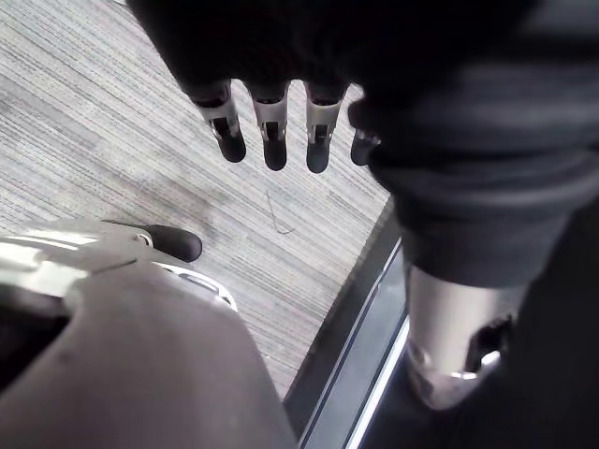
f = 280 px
- What depth would a depth sensor at the camera report for point (394, 304)?
- About 56 cm.
- Camera-to-point (154, 269) range?
- About 16 cm.
- ok so point (449, 288) and point (56, 291), which one is further away from the camera in this shot
- Point (56, 291).
- Point (307, 388) is how far from the camera?
- About 57 cm.
- What distance is point (220, 236) from the camera at?
- About 58 cm.
- Give me the depth of point (186, 50).
- About 8 cm.
- What is the Euclidean distance between point (56, 291) and point (449, 288)?
- About 13 cm.
